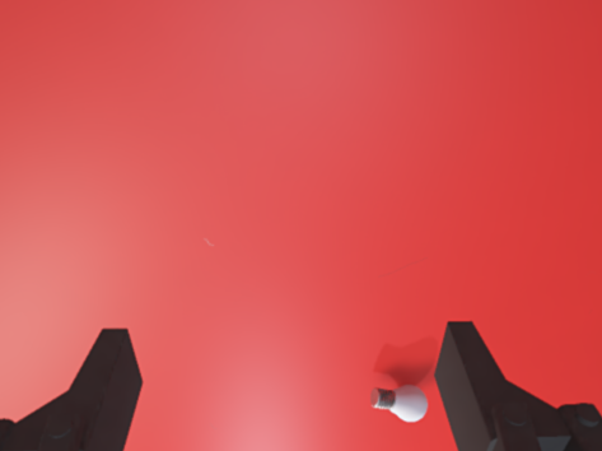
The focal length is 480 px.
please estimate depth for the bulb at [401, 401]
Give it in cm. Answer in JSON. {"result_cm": 29.9}
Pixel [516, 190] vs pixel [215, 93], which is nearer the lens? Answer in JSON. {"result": "pixel [215, 93]"}
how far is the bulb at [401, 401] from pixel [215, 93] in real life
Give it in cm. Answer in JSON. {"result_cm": 21.8}
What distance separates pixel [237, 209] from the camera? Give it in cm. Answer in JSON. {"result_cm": 21.7}
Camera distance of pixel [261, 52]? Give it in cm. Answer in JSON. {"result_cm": 17.4}
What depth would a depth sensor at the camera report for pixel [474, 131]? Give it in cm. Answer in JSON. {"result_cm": 20.1}
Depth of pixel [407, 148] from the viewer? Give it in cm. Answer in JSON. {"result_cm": 20.4}
